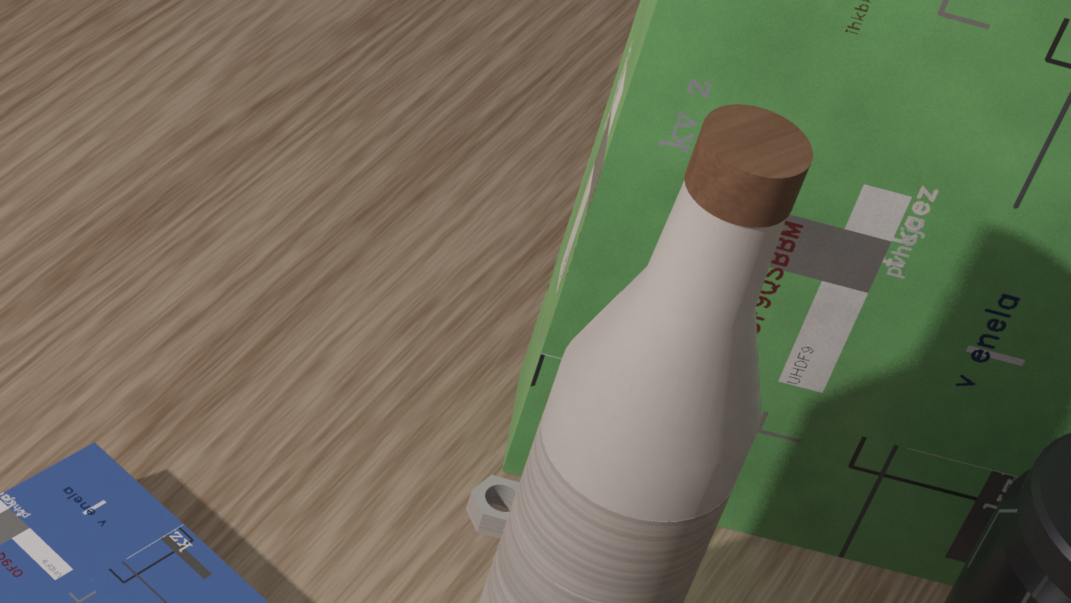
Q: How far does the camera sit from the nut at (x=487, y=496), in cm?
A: The depth is 76.6 cm.
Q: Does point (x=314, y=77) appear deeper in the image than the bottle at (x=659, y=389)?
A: yes
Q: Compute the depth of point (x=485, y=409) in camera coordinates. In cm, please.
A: 80.4 cm from the camera.
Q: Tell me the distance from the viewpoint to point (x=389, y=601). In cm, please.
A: Roughly 72.7 cm.
